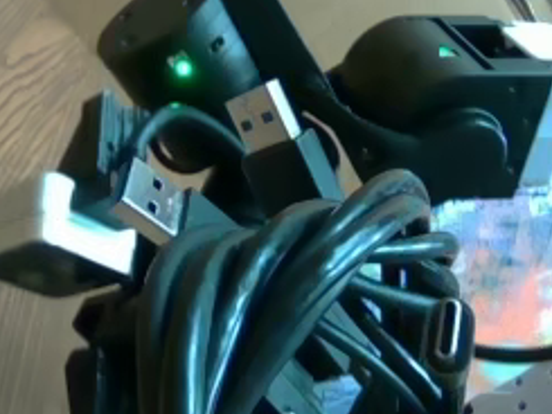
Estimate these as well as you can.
At what distance from the camera does the spot at pixel 120,262 appear?
a) 14.1 cm b) 5.8 cm c) 9.1 cm d) 22.0 cm
Answer: d)
At what distance from the camera does the spot at pixel 28,250 appear?
a) 20.5 cm b) 97.9 cm c) 44.8 cm d) 9.4 cm
Answer: a)
At what distance from the camera does the spot at pixel 217,194 appear?
a) 29.6 cm b) 18.2 cm
Answer: a)
At what distance from the camera does the spot at pixel 30,50 appear?
a) 70.3 cm b) 48.8 cm c) 33.8 cm
Answer: a)
At what distance from the camera does the spot at pixel 3,228 appear?
a) 21.1 cm b) 30.5 cm c) 14.6 cm
Answer: a)
At what distance from the camera does the spot at pixel 483,298 appear?
a) 12.3 cm b) 53.4 cm c) 25.6 cm d) 111.2 cm
Answer: d)
Depth to the spot at pixel 16,374, please.
a) 37.3 cm b) 139.8 cm c) 270.7 cm d) 72.2 cm
Answer: a)
Measure how far the spot at pixel 3,228 and the spot at pixel 483,298 are from each other.
a) 412.6 cm b) 48.3 cm c) 98.7 cm d) 201.8 cm
Answer: c)
